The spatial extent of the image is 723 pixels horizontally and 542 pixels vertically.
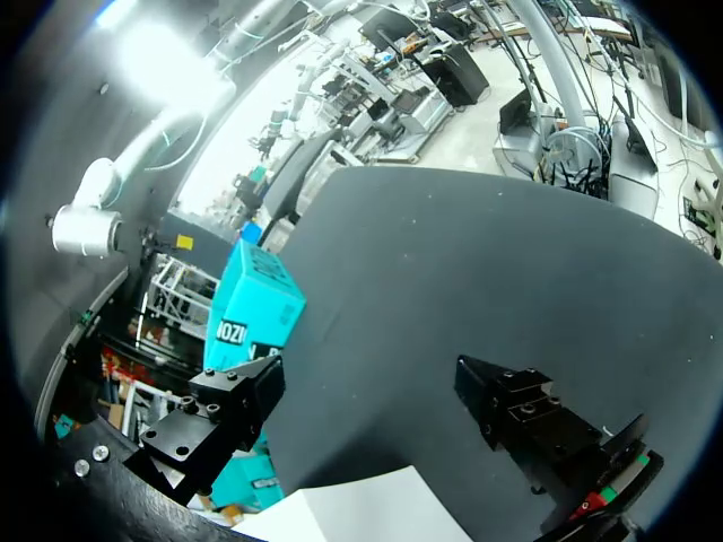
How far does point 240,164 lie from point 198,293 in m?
2.964

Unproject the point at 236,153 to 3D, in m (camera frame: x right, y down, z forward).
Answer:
(-2.955, -2.798, 4.217)

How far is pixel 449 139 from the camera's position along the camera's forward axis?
162.8 centimetres

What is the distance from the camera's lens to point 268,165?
456.9 cm

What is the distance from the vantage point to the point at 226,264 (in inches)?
68.02

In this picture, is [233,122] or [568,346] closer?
[568,346]

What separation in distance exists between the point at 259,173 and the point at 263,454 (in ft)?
16.586

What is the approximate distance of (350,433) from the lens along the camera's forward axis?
0.930 ft

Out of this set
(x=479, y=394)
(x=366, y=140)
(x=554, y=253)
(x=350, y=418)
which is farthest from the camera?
(x=366, y=140)

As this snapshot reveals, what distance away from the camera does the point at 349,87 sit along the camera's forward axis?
2.645 meters

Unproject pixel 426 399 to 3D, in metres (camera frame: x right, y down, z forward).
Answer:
(0.064, 0.134, 0.235)

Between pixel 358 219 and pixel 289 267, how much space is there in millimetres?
299

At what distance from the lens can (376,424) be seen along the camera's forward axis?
263 millimetres

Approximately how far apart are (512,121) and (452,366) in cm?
108.7

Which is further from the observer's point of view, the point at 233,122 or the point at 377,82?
the point at 233,122

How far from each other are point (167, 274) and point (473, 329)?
481.4cm

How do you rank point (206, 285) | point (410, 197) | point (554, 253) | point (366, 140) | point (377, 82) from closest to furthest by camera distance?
point (554, 253), point (410, 197), point (377, 82), point (366, 140), point (206, 285)

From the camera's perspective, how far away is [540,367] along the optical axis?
0.164 m

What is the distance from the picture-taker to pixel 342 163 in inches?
56.04

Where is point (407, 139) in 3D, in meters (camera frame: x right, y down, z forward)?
(0.359, -1.282, 1.927)

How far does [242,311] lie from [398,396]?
35.6cm

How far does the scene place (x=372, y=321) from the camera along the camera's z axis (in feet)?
1.150

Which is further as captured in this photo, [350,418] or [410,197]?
[410,197]
